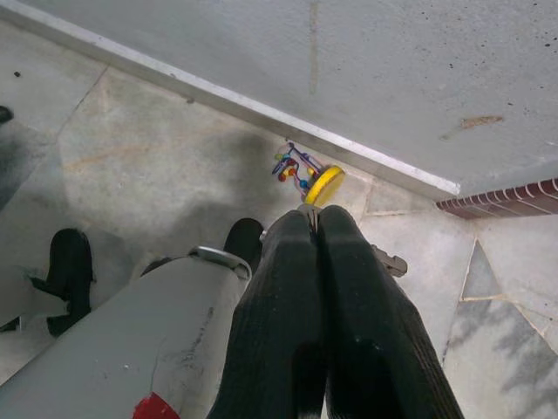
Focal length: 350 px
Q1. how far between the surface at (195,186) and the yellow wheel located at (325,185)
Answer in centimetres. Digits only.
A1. 24.8

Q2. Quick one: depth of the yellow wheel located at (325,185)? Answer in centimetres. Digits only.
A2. 57.6

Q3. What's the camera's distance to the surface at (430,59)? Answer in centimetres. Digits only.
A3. 31.1

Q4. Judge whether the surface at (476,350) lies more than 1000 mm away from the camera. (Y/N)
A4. N

